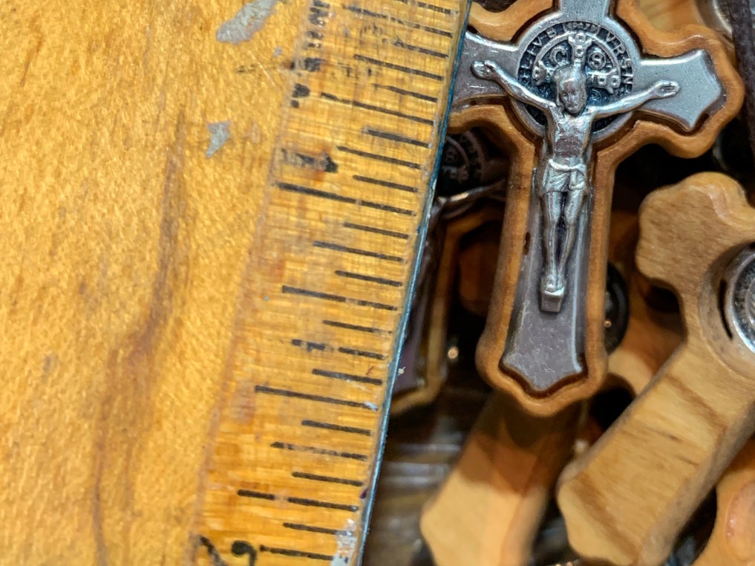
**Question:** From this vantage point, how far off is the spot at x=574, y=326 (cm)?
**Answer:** about 10.2 cm

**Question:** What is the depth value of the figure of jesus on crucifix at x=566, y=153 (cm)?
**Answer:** about 10.2 cm

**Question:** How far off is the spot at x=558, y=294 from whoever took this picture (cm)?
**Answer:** about 10.1 cm

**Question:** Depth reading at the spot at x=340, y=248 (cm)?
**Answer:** about 9.0 cm

